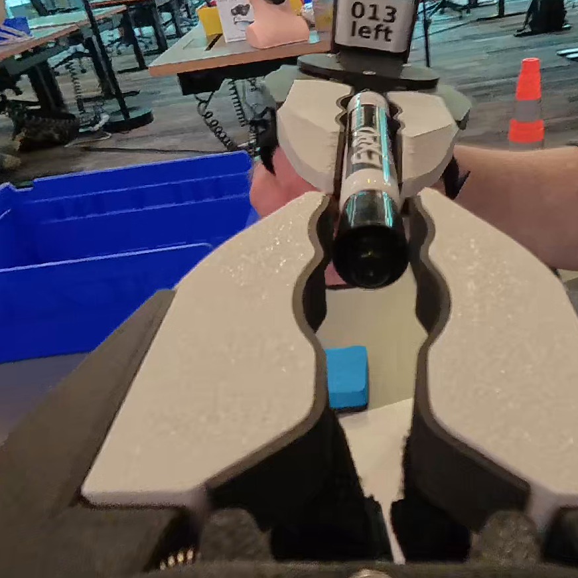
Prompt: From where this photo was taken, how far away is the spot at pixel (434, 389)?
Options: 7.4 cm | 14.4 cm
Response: 7.4 cm

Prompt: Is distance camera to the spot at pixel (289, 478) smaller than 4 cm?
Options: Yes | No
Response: No

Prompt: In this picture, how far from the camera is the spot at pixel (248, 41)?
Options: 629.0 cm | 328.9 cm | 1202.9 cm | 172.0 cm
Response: 172.0 cm

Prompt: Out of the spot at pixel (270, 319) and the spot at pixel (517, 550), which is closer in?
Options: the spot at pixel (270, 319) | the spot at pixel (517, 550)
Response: the spot at pixel (517, 550)

